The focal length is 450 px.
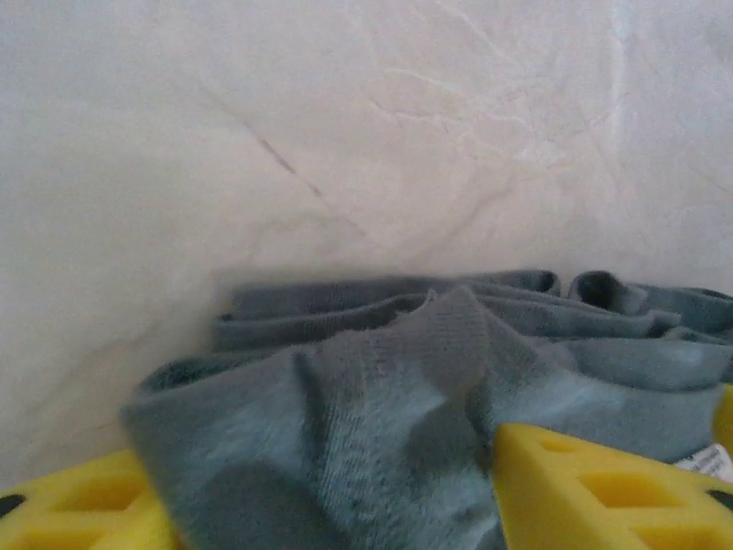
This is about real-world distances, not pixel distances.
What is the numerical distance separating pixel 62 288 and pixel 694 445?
15.6cm

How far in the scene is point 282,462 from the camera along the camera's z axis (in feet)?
0.221

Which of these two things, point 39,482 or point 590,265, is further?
point 590,265

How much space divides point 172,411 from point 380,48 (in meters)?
0.086

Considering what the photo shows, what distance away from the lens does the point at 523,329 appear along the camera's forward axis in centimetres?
11.5

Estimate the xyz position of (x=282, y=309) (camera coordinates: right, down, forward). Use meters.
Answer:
(-0.017, 0.007, 0.096)

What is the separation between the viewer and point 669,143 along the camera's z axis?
0.164 meters

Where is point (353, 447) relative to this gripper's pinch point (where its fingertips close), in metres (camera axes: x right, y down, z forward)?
(-0.002, -0.008, -0.022)

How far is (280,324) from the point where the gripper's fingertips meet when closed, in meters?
0.031

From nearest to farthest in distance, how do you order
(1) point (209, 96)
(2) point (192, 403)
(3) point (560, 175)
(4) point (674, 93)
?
(2) point (192, 403) → (1) point (209, 96) → (3) point (560, 175) → (4) point (674, 93)

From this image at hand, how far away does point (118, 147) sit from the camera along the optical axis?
0.078 m

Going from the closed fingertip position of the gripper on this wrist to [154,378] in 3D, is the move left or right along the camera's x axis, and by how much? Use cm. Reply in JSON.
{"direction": "left", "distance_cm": 3.9}

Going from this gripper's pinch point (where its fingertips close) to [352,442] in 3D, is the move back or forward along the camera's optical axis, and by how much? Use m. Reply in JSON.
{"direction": "back", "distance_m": 0.022}

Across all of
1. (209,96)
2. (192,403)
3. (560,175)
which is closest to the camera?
(192,403)

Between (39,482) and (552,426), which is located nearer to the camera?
(39,482)

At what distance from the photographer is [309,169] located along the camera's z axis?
96 millimetres

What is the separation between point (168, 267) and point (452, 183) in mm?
71

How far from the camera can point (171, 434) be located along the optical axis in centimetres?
6.3

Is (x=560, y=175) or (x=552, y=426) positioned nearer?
(x=552, y=426)

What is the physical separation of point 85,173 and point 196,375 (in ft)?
0.131

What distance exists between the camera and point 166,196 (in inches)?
3.28

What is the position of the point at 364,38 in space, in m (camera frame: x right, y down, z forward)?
(0.001, -0.053, 0.099)

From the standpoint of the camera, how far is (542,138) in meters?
0.130

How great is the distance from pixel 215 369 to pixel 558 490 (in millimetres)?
60

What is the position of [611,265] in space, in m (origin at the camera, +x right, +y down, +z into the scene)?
(0.087, -0.004, 0.155)

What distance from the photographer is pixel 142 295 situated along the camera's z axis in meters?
0.083
